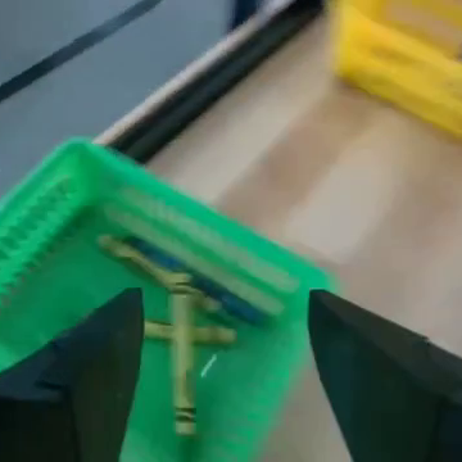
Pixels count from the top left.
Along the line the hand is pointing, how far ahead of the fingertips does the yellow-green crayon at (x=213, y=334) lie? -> The yellow-green crayon at (x=213, y=334): 3.5 inches.
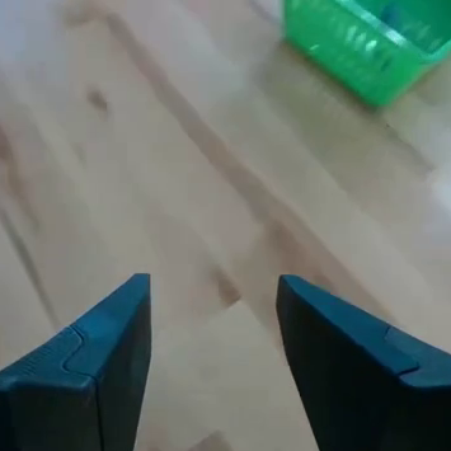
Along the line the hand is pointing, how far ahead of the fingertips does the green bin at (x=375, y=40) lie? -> The green bin at (x=375, y=40): 6.0 inches.
